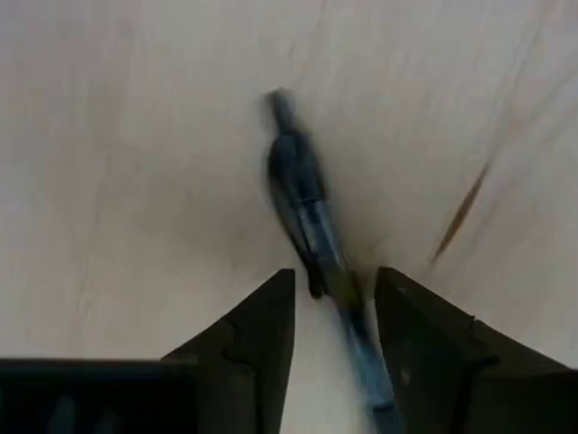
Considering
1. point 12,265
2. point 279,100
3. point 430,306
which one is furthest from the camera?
point 12,265

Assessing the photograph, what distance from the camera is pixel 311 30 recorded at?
0.326 ft

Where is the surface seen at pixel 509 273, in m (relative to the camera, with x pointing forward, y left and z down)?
(0.103, -0.060, 0.015)

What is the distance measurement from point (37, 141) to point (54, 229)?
2.7 centimetres

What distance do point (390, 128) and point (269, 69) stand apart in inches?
1.40

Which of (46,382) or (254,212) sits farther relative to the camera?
(254,212)

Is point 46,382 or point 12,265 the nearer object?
point 46,382

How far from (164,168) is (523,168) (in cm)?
9.7

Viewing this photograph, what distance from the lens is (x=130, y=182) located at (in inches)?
4.54

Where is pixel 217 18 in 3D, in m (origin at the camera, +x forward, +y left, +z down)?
(0.103, 0.019, -0.052)

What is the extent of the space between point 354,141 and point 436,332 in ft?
0.174

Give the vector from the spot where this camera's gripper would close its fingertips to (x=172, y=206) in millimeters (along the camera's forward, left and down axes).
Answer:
(6, 47, -23)

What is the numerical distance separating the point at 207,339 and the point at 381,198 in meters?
0.060

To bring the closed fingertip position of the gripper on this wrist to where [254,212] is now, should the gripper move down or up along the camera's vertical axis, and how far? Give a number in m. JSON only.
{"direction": "up", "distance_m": 0.021}

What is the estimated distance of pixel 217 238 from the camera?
11.4 centimetres

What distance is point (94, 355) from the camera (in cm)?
12.9

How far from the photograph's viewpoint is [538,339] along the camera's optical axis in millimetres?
105

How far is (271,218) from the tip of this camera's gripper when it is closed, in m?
0.027

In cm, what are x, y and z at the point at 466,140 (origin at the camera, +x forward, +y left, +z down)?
(9.8, -4.5, -2.0)

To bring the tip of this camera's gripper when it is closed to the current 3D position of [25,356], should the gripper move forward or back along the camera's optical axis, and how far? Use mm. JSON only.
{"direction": "forward", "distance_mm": 24}

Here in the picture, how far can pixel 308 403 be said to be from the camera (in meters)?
0.120

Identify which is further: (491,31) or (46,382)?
(491,31)

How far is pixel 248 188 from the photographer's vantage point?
0.361 ft

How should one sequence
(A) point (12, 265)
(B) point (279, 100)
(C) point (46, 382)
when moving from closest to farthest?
(C) point (46, 382) < (B) point (279, 100) < (A) point (12, 265)

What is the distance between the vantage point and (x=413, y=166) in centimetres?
10.2

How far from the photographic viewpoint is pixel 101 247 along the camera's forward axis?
12.1 cm

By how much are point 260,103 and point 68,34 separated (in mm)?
58
